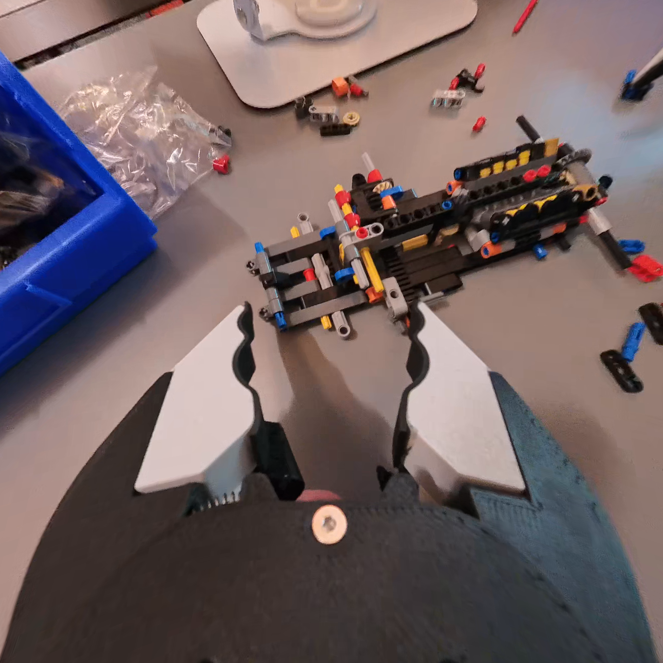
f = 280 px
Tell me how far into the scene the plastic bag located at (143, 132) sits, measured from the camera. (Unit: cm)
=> 22.1 centimetres
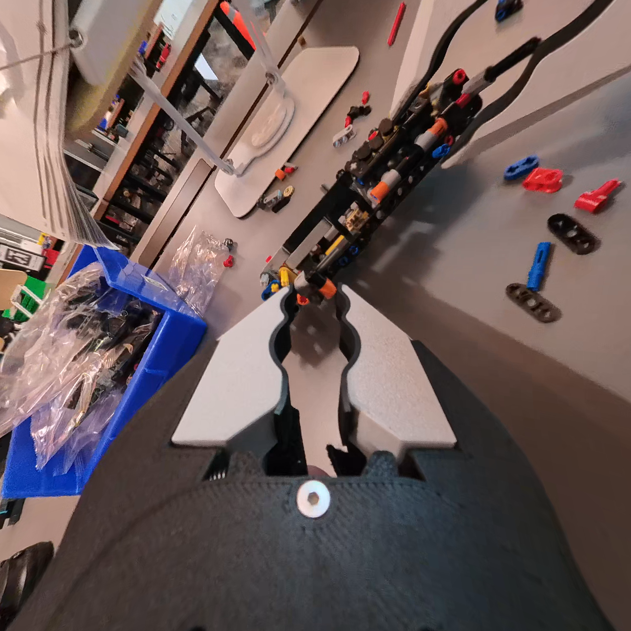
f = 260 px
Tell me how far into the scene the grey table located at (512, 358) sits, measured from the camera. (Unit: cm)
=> 12.4 centimetres
